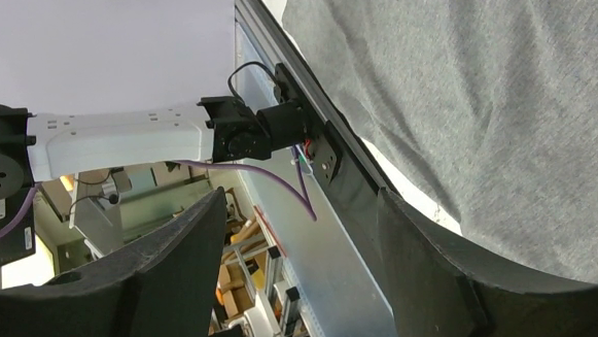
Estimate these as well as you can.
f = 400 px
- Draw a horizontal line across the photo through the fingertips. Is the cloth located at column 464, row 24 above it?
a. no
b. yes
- b
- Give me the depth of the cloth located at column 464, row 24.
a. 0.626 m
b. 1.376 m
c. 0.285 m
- c
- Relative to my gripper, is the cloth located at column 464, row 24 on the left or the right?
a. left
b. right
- b
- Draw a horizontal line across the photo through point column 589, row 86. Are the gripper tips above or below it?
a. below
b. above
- a
